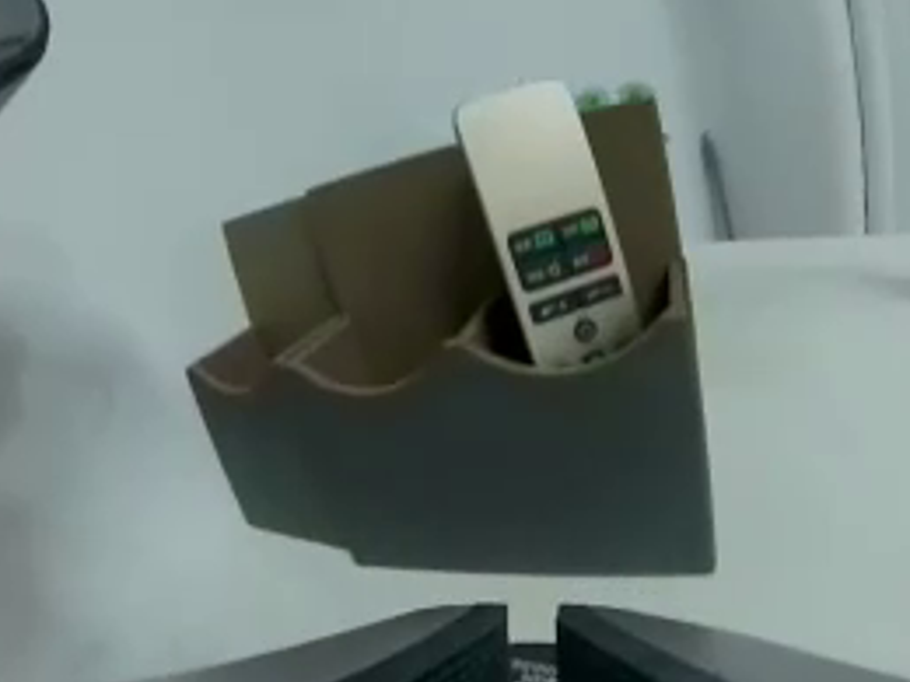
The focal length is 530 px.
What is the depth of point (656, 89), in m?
0.88
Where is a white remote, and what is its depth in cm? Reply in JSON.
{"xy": [526, 148], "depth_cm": 17.1}
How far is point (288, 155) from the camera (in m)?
0.32
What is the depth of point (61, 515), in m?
0.20
